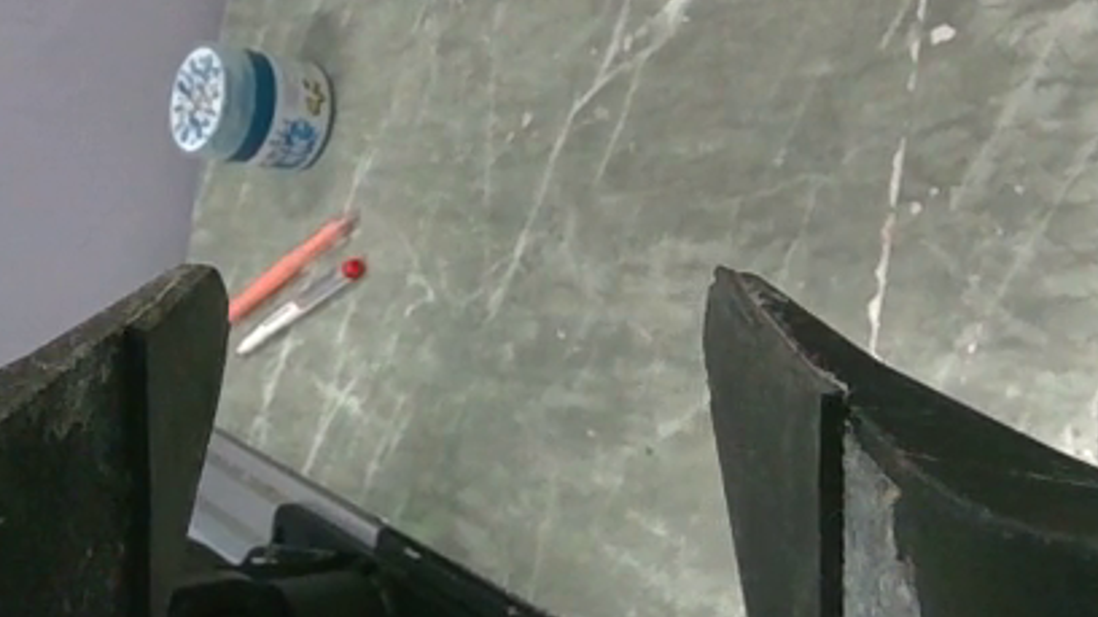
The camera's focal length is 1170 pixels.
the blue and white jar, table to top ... 7.1 centimetres
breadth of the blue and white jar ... 6.1 centimetres
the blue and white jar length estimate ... 8.8 centimetres
